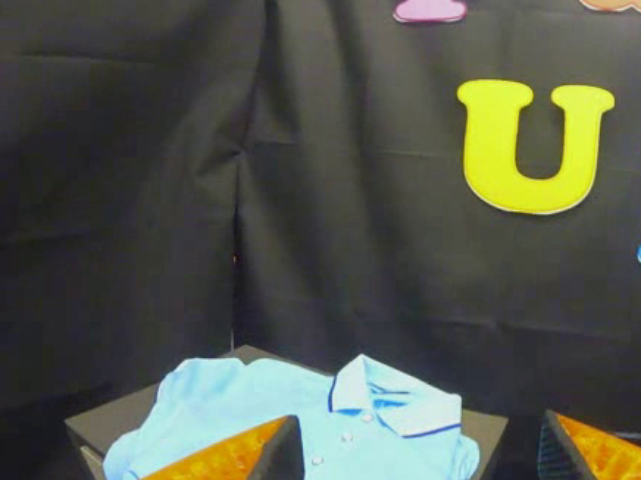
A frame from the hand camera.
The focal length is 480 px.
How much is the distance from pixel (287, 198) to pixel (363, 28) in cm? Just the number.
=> 48.6
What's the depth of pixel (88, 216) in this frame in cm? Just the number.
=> 90.3
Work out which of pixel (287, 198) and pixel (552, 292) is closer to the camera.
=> pixel (552, 292)
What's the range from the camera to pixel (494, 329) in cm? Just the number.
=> 98.6
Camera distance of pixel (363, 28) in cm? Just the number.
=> 101.9
